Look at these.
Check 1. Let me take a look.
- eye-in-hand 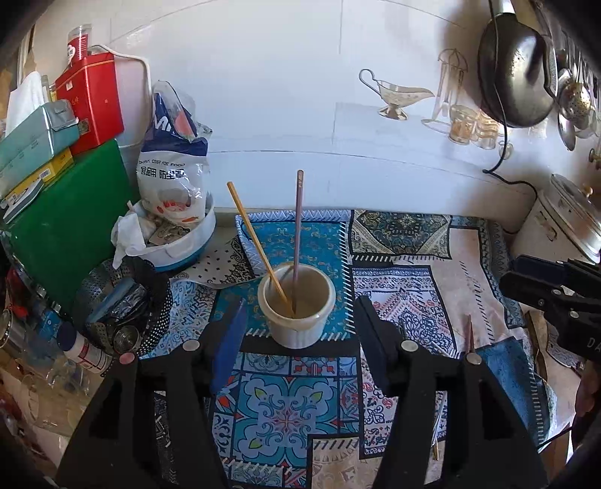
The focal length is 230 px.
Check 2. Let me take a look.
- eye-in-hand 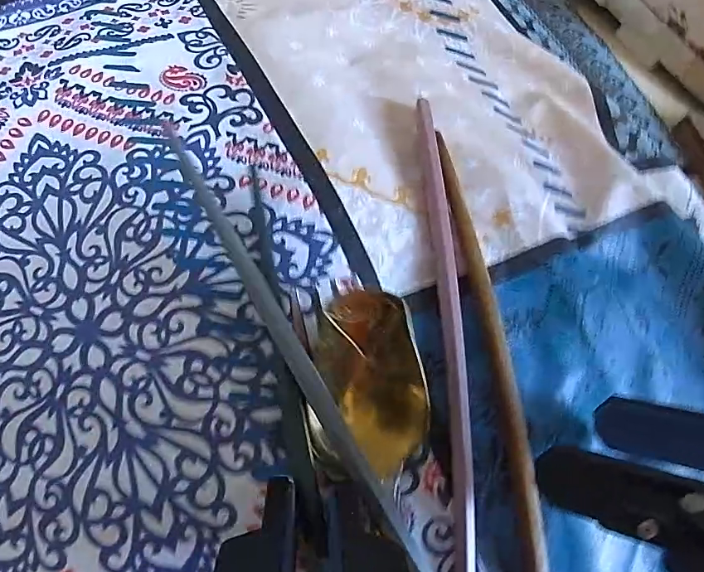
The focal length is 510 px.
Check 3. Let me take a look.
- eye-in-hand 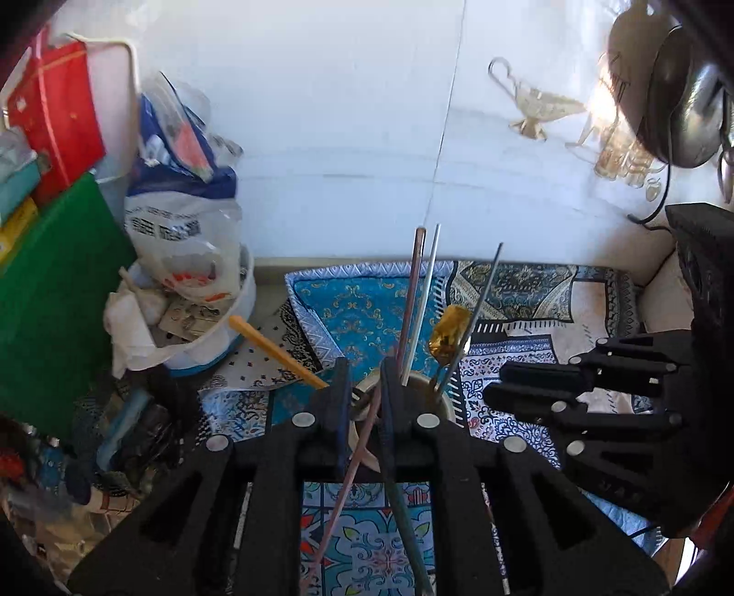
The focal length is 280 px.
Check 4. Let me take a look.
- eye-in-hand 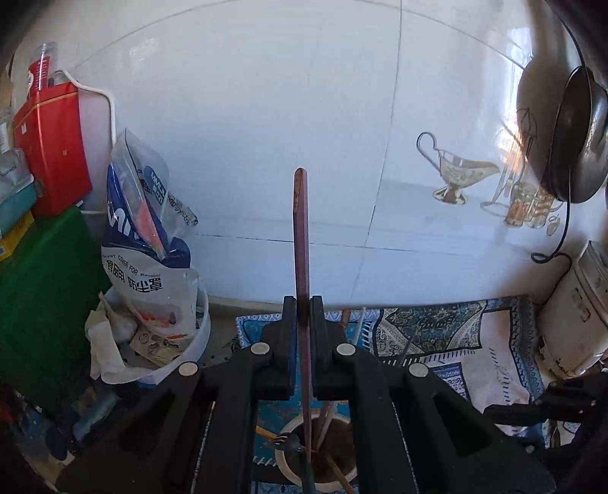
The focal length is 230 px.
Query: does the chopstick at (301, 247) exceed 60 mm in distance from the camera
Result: Yep
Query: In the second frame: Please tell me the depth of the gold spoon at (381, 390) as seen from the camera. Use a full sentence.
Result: In camera coordinates, the gold spoon at (381, 390) has a depth of 127 mm.
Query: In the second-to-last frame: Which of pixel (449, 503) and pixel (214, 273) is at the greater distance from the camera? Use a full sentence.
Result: Given pixel (449, 503) and pixel (214, 273), the farther one from the lens is pixel (214, 273).
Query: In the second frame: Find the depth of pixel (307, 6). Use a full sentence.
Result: Pixel (307, 6) has a depth from the camera of 201 mm.
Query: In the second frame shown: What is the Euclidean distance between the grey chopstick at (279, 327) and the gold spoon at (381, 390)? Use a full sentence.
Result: The real-world distance between the grey chopstick at (279, 327) and the gold spoon at (381, 390) is approximately 30 mm.
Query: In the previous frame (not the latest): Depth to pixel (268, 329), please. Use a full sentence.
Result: Seen from the camera, pixel (268, 329) lies at a depth of 348 mm.
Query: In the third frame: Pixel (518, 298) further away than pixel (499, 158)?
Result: Yep
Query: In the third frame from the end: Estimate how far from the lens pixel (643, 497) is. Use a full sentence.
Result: Pixel (643, 497) appears at a camera distance of 98 mm.
